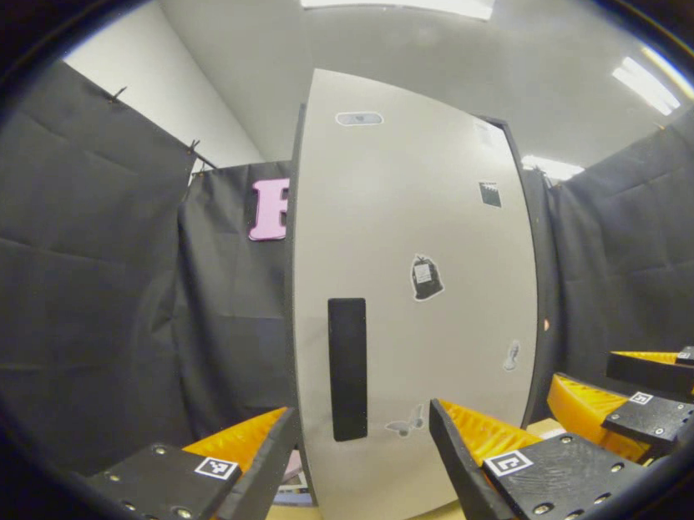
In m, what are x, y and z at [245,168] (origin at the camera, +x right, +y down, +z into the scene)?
(-0.516, -0.529, 1.211)

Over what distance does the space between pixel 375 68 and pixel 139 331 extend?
2.317m

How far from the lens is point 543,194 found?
112.3 centimetres

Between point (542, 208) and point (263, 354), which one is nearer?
point (263, 354)

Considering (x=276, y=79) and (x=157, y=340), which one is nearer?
(x=157, y=340)

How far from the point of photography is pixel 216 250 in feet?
3.450

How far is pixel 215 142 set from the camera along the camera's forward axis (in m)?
1.788

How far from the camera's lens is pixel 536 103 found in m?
1.425

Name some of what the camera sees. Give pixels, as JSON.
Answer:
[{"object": "tall pale cabinet door", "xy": [419, 214]}]

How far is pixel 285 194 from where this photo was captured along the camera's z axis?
115.2 centimetres

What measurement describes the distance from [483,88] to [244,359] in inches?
98.97

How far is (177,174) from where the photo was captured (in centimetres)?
105.6

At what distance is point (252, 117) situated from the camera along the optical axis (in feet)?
7.138

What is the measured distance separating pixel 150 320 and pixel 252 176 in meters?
0.876

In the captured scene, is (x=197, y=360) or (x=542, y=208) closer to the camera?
(x=197, y=360)

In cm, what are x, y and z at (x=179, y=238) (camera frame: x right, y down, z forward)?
(-76.8, -11.7, 104.7)

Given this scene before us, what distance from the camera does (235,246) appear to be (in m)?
1.072

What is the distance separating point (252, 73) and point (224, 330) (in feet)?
7.091
